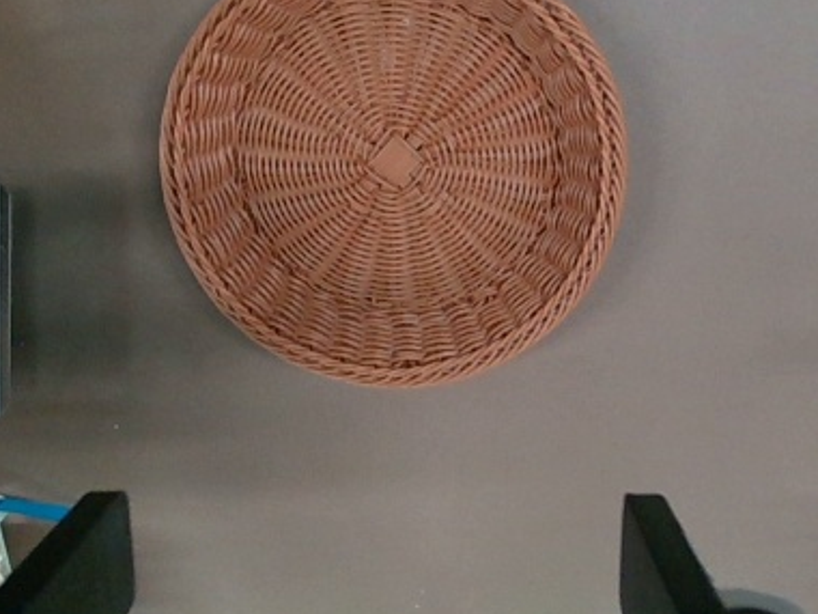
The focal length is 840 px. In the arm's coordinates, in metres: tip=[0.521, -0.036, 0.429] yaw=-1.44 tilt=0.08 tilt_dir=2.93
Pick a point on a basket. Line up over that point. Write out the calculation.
Basket: pixel (392, 154)
Going straight down, the gripper lands at: (439, 170)
Offset right in the picture: about -0.031 m
Offset up in the picture: about 0.011 m
Picture right, in the arm's axes = (cos(yaw), sin(yaw)) = (cos(-1.44), sin(-1.44)) = (0.130, -0.991)
Picture up, in the arm's axes = (-sin(yaw), cos(yaw)) = (0.991, 0.130)
Move = offset right * picture right + offset up * picture up = -0.031 * (0.130, -0.991) + 0.011 * (0.991, 0.130) = (0.007, 0.032) m
Target = tip + move = (0.521, -0.036) + (0.007, 0.032) = (0.528, -0.004) m
Distance to move = sqrt(0.007^2 + 0.032^2) = 0.033 m
Lined up to begin with (within 0.02 m)? 0.033 >= 0.02, so no
